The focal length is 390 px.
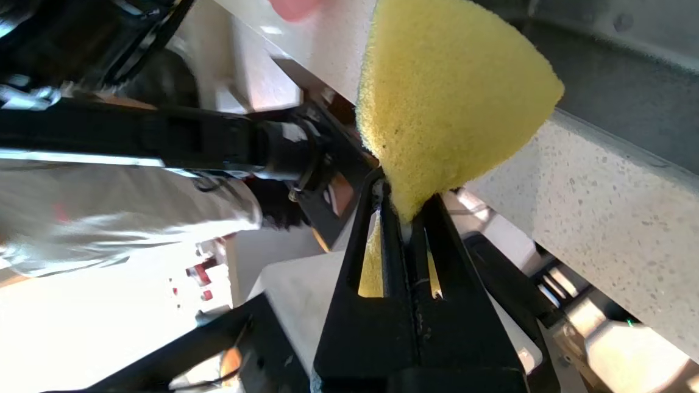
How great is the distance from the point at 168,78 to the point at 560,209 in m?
1.304

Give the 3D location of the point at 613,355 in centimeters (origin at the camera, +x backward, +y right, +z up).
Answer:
(-104.5, 72.4, -43.7)

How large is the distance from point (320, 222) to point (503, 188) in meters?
0.343

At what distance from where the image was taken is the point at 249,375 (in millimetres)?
278

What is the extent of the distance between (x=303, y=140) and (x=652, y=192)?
475 millimetres

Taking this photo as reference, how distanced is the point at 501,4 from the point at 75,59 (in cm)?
44.6

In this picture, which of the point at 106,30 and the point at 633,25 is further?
the point at 633,25

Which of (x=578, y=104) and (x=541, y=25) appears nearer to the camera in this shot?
(x=578, y=104)

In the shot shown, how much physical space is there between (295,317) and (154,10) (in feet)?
0.706

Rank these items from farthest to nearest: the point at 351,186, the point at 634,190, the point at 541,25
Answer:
the point at 351,186, the point at 541,25, the point at 634,190

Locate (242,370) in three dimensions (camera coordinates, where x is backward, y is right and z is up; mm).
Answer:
(-282, -77, -125)

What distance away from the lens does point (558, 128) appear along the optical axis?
0.287 m

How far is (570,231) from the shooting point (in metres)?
0.302

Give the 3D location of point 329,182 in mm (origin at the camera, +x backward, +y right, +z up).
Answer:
(-629, -32, 22)

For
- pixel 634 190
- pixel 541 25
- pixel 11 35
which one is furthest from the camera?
pixel 541 25

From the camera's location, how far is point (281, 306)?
0.961 ft

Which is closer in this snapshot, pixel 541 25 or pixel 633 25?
pixel 633 25

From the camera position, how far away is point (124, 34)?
0.219 m

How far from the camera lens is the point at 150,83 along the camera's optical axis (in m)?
1.261

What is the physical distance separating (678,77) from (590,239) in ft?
0.629

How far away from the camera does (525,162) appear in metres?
0.321

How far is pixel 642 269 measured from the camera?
0.265 m

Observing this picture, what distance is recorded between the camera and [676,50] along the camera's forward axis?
0.361 metres
